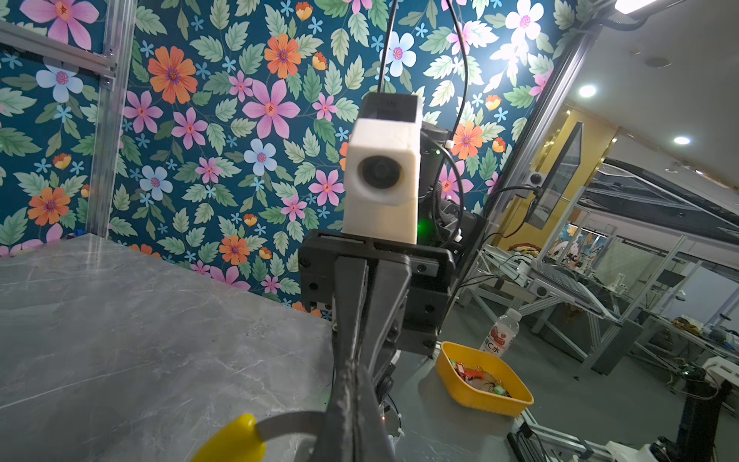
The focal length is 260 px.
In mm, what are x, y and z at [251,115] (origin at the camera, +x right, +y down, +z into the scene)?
(-267, -286, 670)

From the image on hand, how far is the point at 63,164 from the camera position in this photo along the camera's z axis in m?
0.602

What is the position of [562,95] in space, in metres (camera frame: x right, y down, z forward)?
(0.510, -0.317, 0.632)

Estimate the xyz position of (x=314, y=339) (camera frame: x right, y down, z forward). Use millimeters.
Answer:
(-103, 254, 662)

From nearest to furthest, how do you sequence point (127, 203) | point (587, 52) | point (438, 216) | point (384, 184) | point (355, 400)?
point (355, 400), point (384, 184), point (438, 216), point (587, 52), point (127, 203)

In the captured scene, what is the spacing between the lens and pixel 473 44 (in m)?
0.624

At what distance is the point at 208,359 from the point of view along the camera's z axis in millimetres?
503

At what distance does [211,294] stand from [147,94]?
1.652ft

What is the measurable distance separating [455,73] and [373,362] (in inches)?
28.28

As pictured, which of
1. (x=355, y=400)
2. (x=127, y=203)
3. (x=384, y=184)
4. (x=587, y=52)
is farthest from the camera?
(x=127, y=203)

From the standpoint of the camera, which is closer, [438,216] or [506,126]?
[438,216]

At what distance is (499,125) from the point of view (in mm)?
675

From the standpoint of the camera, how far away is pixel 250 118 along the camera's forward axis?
672mm

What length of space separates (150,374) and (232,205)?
0.422 m

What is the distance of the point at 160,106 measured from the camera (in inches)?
26.12

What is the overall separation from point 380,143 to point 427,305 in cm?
11.4

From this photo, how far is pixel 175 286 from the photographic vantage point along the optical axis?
25.10 inches

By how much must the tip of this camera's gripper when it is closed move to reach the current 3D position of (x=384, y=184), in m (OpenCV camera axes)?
(0.016, -0.075, 0.040)

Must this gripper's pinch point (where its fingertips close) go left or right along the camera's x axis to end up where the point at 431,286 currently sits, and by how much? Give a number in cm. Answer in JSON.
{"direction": "right", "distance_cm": 5.4}

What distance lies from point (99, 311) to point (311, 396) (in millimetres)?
438

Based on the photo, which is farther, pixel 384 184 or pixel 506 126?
pixel 506 126

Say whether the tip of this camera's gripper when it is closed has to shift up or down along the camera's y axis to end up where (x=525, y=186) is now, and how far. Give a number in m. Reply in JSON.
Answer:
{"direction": "up", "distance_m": 0.154}

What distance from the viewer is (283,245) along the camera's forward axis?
768mm

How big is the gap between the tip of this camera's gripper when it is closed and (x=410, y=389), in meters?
0.639

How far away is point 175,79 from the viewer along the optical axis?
64.7cm

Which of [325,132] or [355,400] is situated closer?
[355,400]

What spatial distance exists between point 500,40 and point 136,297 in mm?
1004
